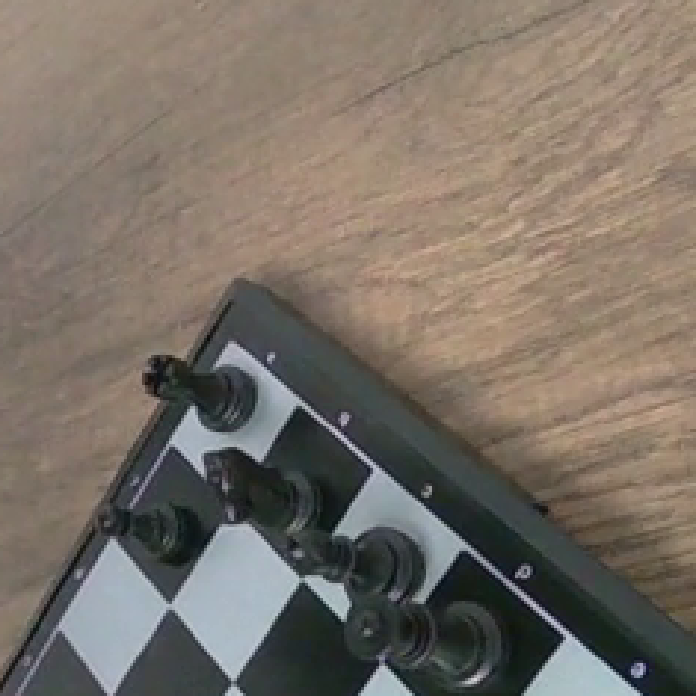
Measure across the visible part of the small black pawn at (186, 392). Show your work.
True size ≈ 2.9 cm
Opposite edges: (144, 386), (252, 403)
Apparent size = √((252 - 144)² + (403 - 386)²) = 109 px
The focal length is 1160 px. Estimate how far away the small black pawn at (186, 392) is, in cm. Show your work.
Distance from the camera = focal length × true size / apparent size = 1160 × 2.9 / 109 = 30.9 cm
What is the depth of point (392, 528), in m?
0.256
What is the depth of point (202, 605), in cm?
29.5
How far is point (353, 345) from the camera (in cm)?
30.2
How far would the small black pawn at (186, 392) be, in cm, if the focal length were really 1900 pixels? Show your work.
Distance from the camera = focal length × true size / apparent size = 1900 × 2.9 / 109 = 50.6 cm
